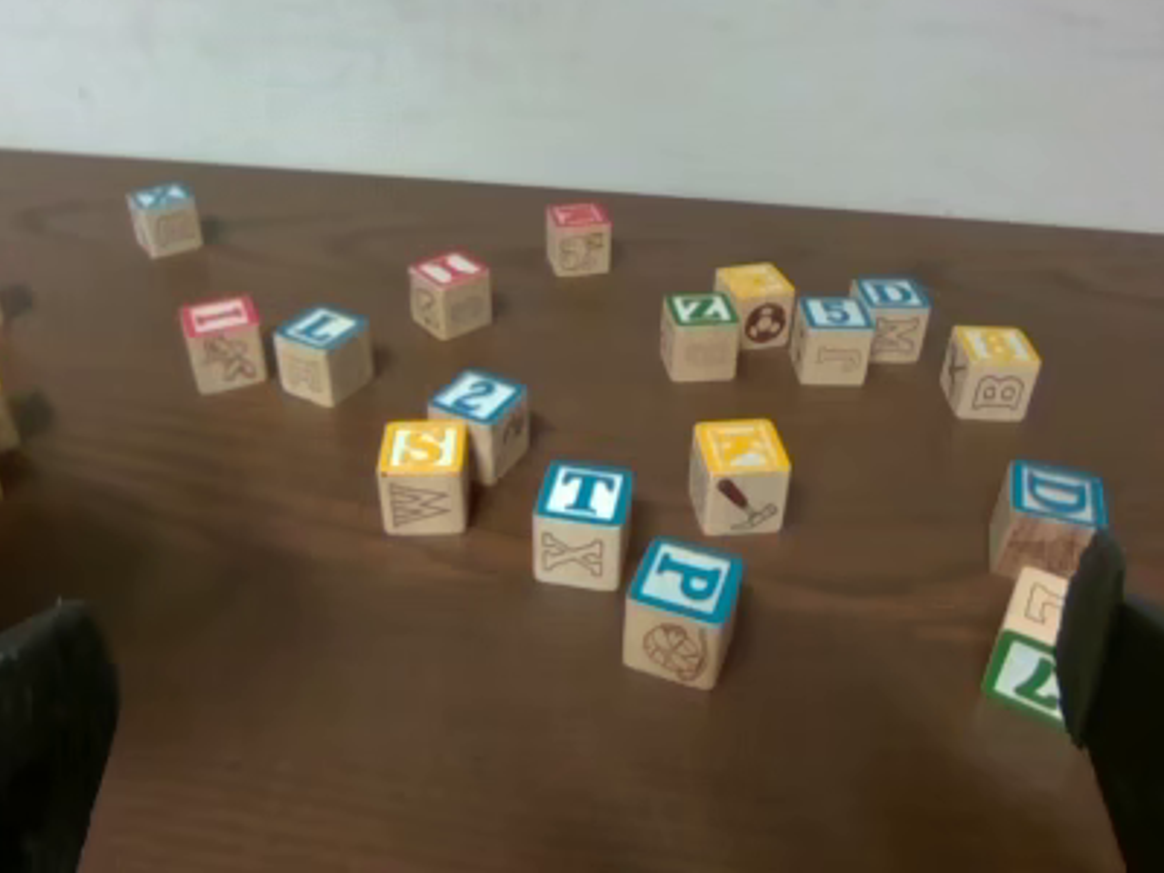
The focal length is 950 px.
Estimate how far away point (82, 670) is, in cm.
8.3
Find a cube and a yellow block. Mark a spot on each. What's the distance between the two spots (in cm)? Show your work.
Cube: pixel (685, 586), depth ~ 28.4 cm
Yellow block: pixel (426, 446), depth ~ 34.5 cm
Difference across the image ~ 9.5 cm
Depth difference = 34.5 - 28.4 = 6.1 cm
Straight-line distance = sqrt(difference across the image**2 + depth difference**2) = sqrt(9.5**2 + 6.1**2) = 11.3 cm
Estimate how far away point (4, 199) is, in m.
0.595
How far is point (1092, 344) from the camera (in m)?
0.478
